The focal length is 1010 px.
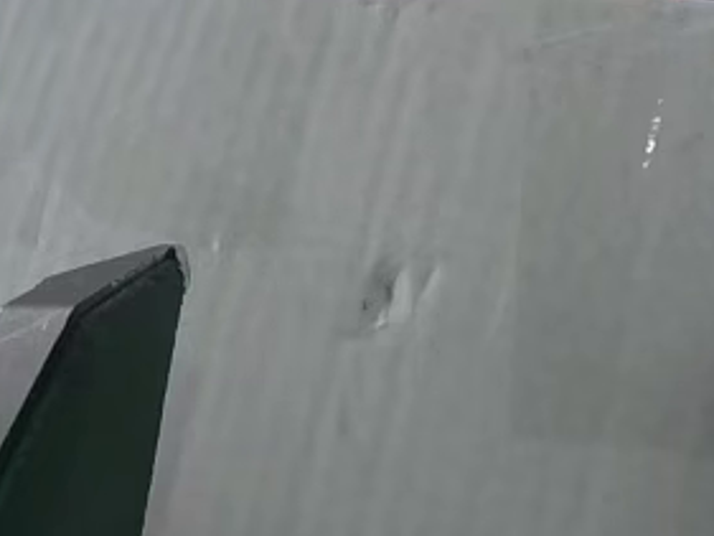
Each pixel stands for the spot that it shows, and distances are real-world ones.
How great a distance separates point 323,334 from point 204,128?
2.7 cm

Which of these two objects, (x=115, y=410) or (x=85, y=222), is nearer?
(x=115, y=410)

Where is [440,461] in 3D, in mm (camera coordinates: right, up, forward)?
(8, -19, 99)

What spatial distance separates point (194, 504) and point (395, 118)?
4.5 centimetres

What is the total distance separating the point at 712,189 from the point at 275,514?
0.06 metres

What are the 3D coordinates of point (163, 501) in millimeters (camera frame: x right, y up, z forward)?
(-19, -24, 104)

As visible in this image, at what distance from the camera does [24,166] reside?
0.376ft

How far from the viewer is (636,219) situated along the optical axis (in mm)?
101

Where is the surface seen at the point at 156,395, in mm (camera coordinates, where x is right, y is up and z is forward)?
(-20, -13, 101)

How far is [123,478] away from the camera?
0.303ft

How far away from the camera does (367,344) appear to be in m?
0.10

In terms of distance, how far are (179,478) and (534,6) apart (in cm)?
6.2

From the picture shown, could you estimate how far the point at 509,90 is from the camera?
106mm

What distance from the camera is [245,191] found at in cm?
10.9

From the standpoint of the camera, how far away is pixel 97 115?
4.50 inches

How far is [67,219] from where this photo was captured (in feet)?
0.37

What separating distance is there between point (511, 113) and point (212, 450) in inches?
1.84

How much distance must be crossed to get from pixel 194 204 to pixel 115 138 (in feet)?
0.04

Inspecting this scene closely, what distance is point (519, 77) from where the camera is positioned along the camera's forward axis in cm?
10.6
